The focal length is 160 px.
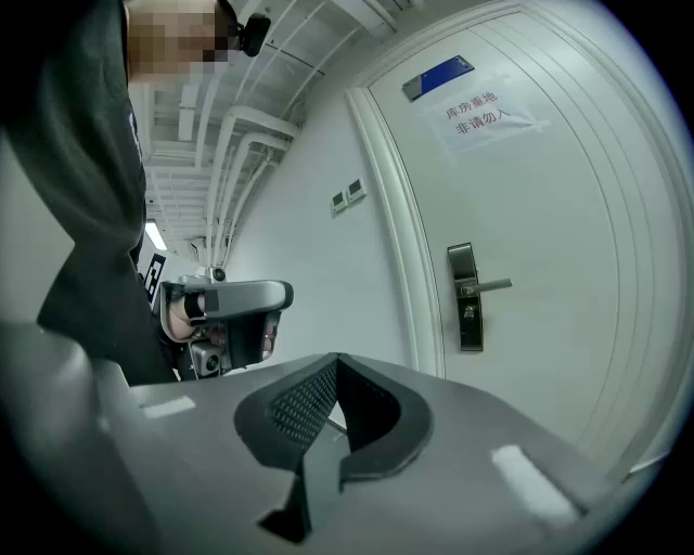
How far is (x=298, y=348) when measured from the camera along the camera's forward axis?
1182mm

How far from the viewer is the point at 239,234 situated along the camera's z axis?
222.0 cm

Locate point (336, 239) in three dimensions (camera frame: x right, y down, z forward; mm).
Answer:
(-46, -176, 780)

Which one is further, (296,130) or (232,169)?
(232,169)

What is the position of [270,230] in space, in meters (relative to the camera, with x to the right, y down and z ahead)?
(-0.660, -0.393, 1.331)

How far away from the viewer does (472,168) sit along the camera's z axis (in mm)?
362

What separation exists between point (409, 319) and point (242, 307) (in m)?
0.539

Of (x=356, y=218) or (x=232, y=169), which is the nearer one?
(x=356, y=218)

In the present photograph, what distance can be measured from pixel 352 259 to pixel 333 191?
363 mm

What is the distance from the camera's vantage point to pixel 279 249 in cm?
123.1

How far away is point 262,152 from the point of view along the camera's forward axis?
1.069 metres

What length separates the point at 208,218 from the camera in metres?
1.640

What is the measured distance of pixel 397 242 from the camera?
0.547 metres

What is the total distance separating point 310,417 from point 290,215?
3.875 ft

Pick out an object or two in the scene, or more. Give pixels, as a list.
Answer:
- blue plate (438, 77)
- paper notice (487, 114)

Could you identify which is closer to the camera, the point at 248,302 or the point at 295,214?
the point at 248,302

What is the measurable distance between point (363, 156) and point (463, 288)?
25.33 inches

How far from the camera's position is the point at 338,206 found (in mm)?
746
